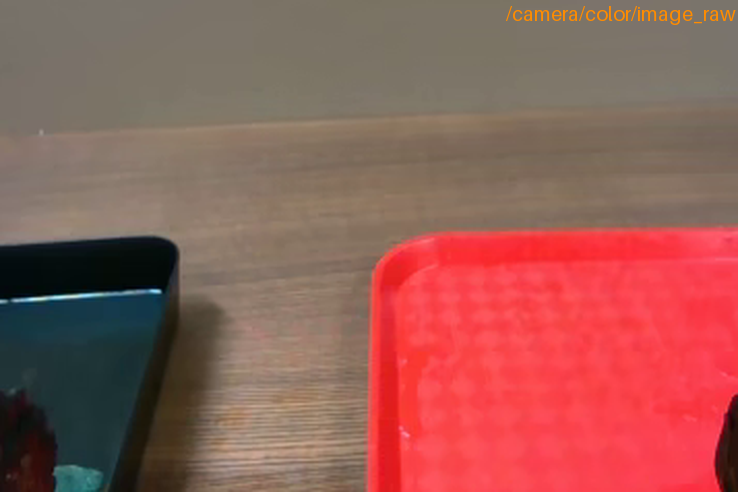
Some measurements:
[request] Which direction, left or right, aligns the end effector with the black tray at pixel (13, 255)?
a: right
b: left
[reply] b: left
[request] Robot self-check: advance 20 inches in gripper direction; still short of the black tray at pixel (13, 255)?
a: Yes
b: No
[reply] b: No
